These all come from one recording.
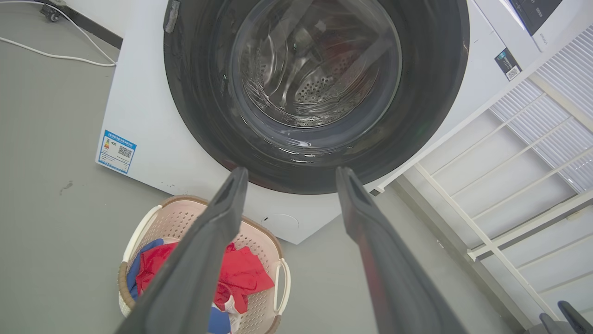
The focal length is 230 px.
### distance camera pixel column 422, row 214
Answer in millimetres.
Roughly 1712 millimetres.

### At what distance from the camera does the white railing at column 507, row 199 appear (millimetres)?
The white railing at column 507, row 199 sits about 1539 millimetres away.

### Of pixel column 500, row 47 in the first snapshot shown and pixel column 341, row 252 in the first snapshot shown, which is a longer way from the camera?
Probably pixel column 341, row 252 in the first snapshot shown.

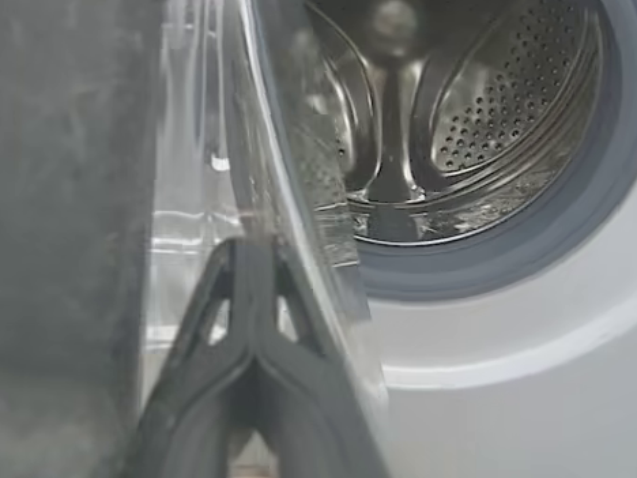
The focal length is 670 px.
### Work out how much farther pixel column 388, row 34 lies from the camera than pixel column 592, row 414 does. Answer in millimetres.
236 millimetres more distance.

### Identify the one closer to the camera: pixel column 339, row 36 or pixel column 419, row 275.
Pretty sure it's pixel column 419, row 275.

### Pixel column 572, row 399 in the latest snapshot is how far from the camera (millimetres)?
Roughly 606 millimetres.

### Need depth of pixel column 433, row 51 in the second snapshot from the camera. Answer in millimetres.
Close to 854 millimetres.

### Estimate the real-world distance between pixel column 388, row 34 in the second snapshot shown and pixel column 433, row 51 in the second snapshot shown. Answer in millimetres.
My estimate is 61 millimetres.

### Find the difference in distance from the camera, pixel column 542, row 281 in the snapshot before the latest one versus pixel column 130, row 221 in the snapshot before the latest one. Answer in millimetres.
I'd say 971 millimetres.

